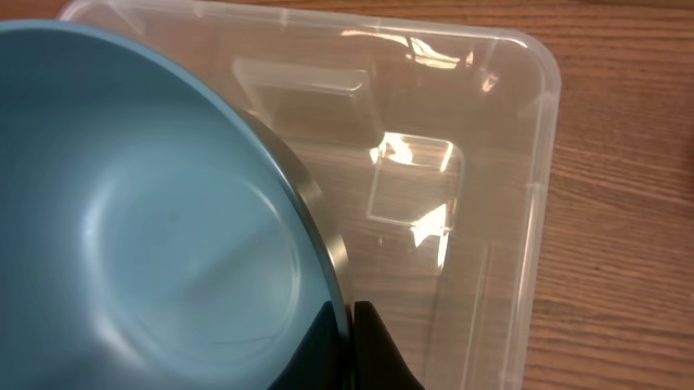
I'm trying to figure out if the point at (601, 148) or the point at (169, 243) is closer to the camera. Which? That's the point at (169, 243).
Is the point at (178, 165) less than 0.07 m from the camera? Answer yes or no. No.
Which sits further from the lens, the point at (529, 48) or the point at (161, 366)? The point at (529, 48).
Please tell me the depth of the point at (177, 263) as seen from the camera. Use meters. About 0.142 m from the camera.
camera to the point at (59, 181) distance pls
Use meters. 0.136 m, roughly.
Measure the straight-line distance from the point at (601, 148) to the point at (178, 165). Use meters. ~0.304 m
